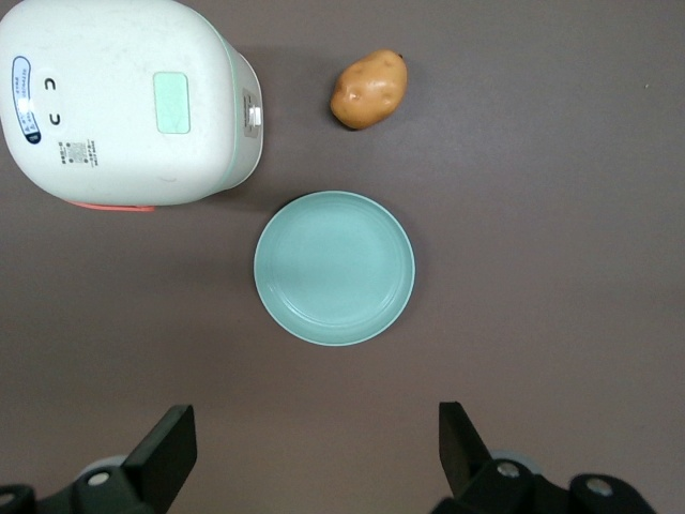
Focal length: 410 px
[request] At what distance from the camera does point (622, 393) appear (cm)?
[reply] 56.2
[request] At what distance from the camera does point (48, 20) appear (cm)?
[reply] 30.3
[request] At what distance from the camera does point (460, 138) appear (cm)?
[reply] 49.0
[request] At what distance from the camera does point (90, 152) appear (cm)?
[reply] 32.3
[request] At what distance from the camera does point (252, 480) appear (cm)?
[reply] 60.8
